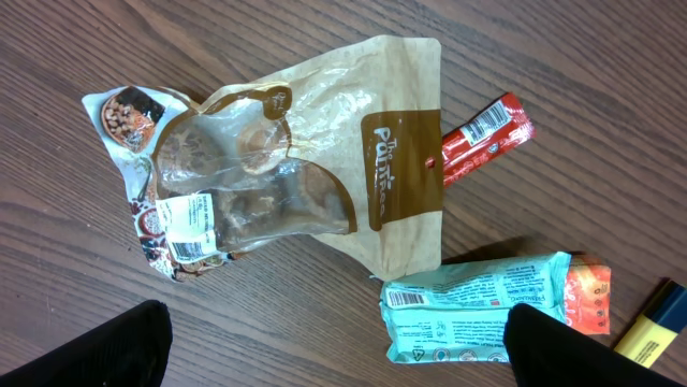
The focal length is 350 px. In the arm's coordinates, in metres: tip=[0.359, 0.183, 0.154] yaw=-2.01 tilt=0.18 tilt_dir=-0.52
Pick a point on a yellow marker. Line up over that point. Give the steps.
Yellow marker: pixel (661, 320)
Spot straight below the gripper: (338, 198)
Error right in the picture ≈ 0.245 m
Error up in the picture ≈ -0.103 m
Picture right, in the arm's axes = (cos(yaw), sin(yaw)) = (cos(-2.01), sin(-2.01)) = (-0.425, -0.905)
Picture up, in the arm's axes = (-sin(yaw), cos(yaw)) = (0.905, -0.425)
Move = error right × picture right + error up × picture up = 0.245 × (-0.425, -0.905) + (-0.103) × (0.905, -0.425) = (-0.197, -0.178) m
New position = tip + move = (0.359, 0.183) + (-0.197, -0.178) = (0.162, 0.005) m
Distance to move = √((-0.197)² + (-0.178)²) = 0.266 m
Already lined up (within 0.02 m)? 0.266 ≥ 0.02, so no
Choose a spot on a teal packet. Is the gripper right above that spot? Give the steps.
Teal packet: pixel (444, 305)
Spot straight below the gripper: (338, 198)
Error right in the picture ≈ 0.074 m
Error up in the picture ≈ -0.079 m
Picture right, in the arm's axes = (cos(yaw), sin(yaw)) = (cos(-2.01), sin(-2.01)) = (-0.425, -0.905)
Picture up, in the arm's axes = (-sin(yaw), cos(yaw)) = (0.905, -0.425)
Move = error right × picture right + error up × picture up = 0.074 × (-0.425, -0.905) + (-0.079) × (0.905, -0.425) = (-0.103, -0.033) m
New position = tip + move = (0.359, 0.183) + (-0.103, -0.033) = (0.256, 0.150) m
Distance to move = √((-0.103)² + (-0.033)²) = 0.108 m
Lined up (within 0.02 m)? 0.108 ≥ 0.02, so no
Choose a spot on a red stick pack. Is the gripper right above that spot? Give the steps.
Red stick pack: pixel (499, 129)
Spot straight below the gripper: (338, 198)
Error right in the picture ≈ 0.107 m
Error up in the picture ≈ 0.040 m
Picture right, in the arm's axes = (cos(yaw), sin(yaw)) = (cos(-2.01), sin(-2.01)) = (-0.425, -0.905)
Picture up, in the arm's axes = (-sin(yaw), cos(yaw)) = (0.905, -0.425)
Move = error right × picture right + error up × picture up = 0.107 × (-0.425, -0.905) + 0.040 × (0.905, -0.425) = (-0.009, -0.114) m
New position = tip + move = (0.359, 0.183) + (-0.009, -0.114) = (0.350, 0.069) m
Distance to move = √((-0.009)² + (-0.114)²) = 0.114 m
Lined up (within 0.02 m)? 0.114 ≥ 0.02, so no
